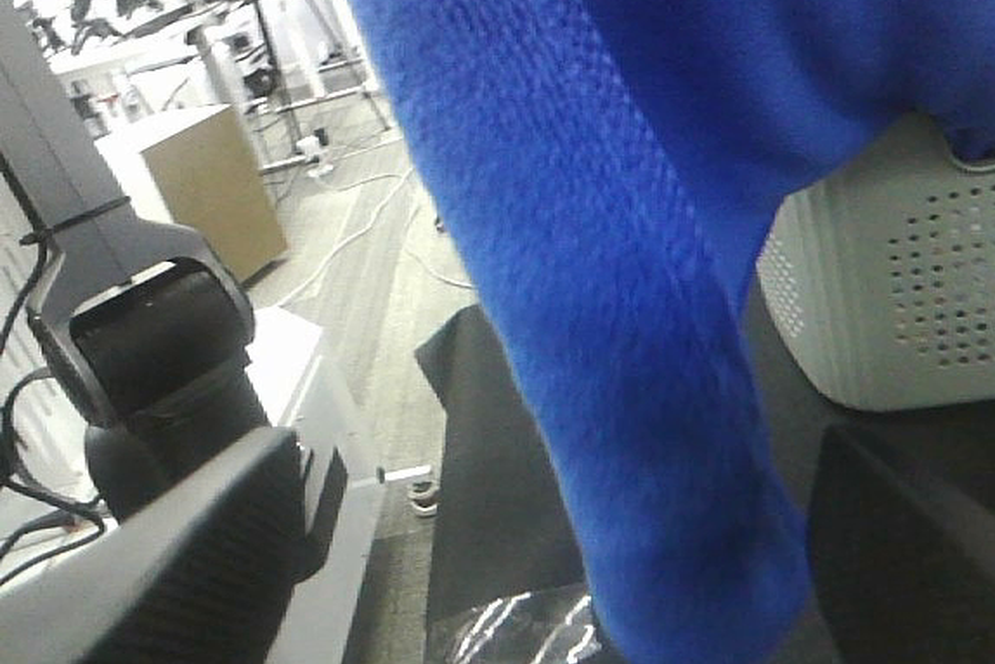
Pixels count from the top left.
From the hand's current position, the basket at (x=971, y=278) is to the right.
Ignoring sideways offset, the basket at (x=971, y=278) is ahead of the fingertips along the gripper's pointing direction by 24 cm.
